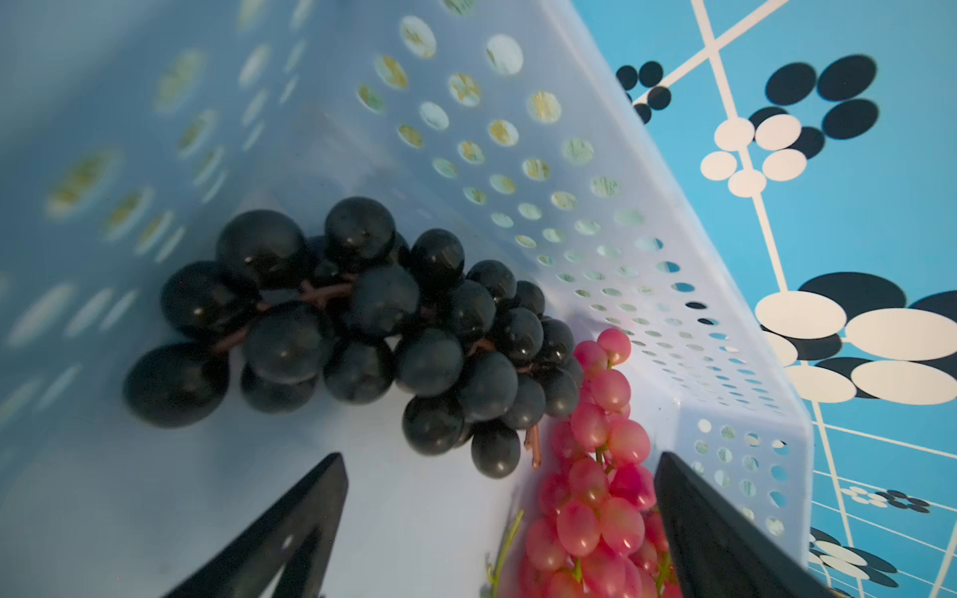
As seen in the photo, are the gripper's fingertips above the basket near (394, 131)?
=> no
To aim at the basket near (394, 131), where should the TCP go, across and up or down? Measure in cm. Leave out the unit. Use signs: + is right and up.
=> [-3.3, 7.9]
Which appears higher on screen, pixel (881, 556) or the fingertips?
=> the fingertips
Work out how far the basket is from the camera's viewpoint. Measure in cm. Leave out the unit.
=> 10.9
